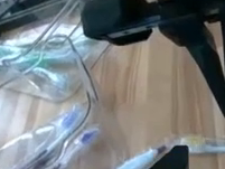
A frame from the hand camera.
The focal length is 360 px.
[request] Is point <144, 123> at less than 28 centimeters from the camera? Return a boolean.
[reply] False
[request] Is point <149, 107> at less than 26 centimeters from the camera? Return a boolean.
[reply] False
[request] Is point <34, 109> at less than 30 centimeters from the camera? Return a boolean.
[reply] False
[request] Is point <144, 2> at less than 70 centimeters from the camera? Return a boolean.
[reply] True
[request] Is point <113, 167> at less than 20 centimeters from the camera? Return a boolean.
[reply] False
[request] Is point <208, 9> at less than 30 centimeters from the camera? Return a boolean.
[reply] True
